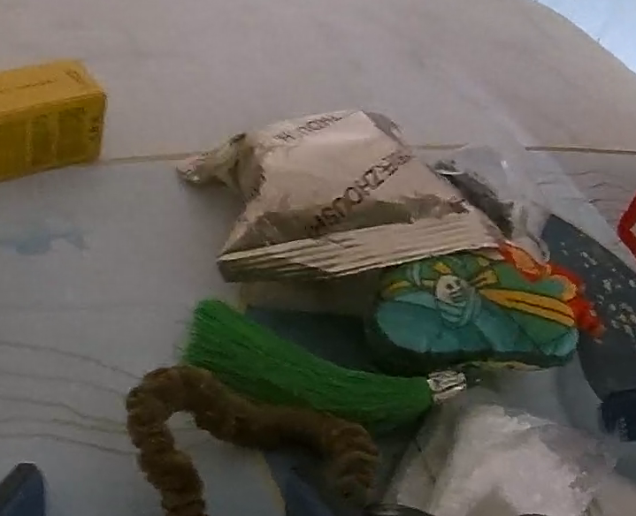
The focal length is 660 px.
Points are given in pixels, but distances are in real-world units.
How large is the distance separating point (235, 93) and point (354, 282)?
14.8 centimetres

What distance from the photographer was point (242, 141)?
0.236 metres

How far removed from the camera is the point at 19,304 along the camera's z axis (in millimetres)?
192

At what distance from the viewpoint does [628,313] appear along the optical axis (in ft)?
0.978

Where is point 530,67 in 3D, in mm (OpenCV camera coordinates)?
(174, -151, 496)

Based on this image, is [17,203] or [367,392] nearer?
[367,392]

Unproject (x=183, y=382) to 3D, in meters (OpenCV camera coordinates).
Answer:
(-0.034, 0.032, 0.164)

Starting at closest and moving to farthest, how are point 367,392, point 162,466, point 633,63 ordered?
point 162,466 → point 367,392 → point 633,63

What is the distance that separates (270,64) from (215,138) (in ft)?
0.293

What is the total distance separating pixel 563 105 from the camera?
0.463m

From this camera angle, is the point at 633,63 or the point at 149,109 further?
the point at 633,63

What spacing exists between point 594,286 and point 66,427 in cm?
24.7

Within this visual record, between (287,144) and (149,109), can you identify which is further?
(149,109)

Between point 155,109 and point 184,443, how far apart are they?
172mm

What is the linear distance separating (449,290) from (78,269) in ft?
0.396

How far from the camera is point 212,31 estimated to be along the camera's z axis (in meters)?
0.369

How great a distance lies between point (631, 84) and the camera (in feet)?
1.918

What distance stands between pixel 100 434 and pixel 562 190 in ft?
0.953

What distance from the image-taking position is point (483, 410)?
0.637ft

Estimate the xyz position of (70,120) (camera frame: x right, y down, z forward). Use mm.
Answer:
(-90, -53, 232)

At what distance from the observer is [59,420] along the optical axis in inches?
6.65

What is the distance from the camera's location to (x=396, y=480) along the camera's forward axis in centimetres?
18.9

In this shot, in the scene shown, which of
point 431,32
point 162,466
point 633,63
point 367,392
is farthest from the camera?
point 633,63
